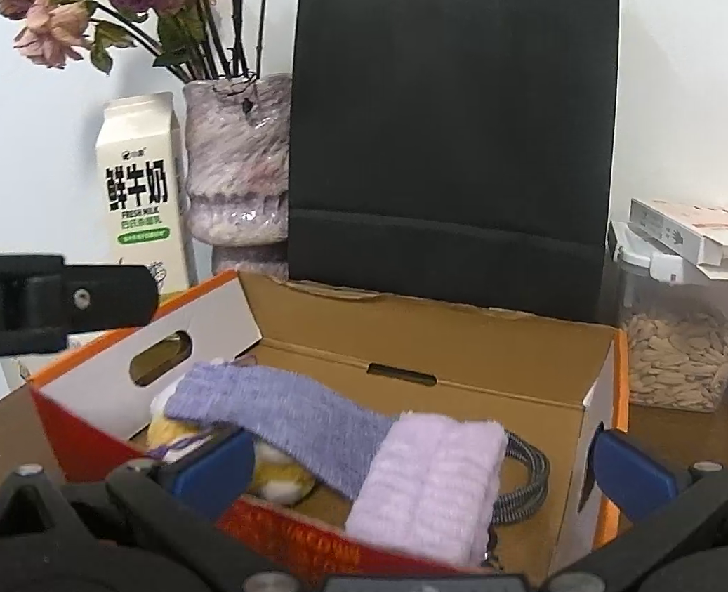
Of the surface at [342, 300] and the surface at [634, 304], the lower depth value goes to the surface at [634, 304].
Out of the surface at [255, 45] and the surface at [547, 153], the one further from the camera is the surface at [255, 45].
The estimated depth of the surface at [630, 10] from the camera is 14 in.
